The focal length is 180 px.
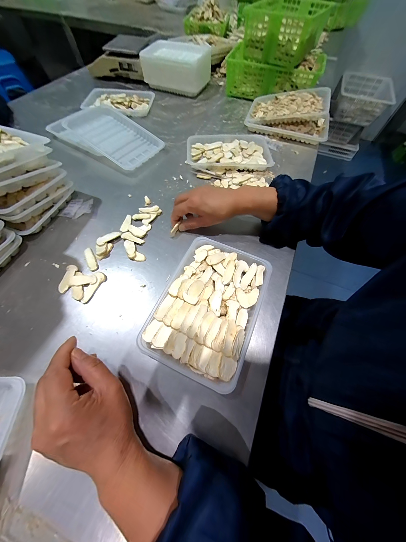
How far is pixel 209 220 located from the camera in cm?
37.0

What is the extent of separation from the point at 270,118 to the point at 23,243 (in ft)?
2.435

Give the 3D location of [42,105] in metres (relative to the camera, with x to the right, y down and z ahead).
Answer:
(-0.581, -0.597, 0.661)

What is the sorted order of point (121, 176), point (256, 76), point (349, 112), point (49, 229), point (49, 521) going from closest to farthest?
point (49, 521), point (49, 229), point (121, 176), point (256, 76), point (349, 112)

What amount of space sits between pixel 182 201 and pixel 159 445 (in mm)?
384

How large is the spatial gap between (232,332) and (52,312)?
31.3cm

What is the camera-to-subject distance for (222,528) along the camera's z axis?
0.170 m

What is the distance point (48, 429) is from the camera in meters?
0.159

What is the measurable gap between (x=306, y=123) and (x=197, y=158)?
36.5 centimetres

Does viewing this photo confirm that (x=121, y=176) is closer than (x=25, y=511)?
No

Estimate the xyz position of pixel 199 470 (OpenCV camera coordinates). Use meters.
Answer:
(-0.003, 0.205, 0.189)

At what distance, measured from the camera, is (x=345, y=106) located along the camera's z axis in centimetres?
155.4

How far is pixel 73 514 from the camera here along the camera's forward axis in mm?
219

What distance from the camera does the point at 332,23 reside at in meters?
1.470

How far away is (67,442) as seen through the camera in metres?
0.160

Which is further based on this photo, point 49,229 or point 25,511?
point 49,229

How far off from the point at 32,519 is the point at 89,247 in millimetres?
379

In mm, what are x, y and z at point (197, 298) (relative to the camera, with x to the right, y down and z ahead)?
(-8, 47, 308)

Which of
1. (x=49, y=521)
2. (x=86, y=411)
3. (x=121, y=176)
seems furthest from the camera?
(x=121, y=176)

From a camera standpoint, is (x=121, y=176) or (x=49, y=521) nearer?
(x=49, y=521)

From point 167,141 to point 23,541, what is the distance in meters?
0.824

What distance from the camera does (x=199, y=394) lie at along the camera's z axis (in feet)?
0.887

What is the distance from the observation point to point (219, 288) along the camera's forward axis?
1.086ft
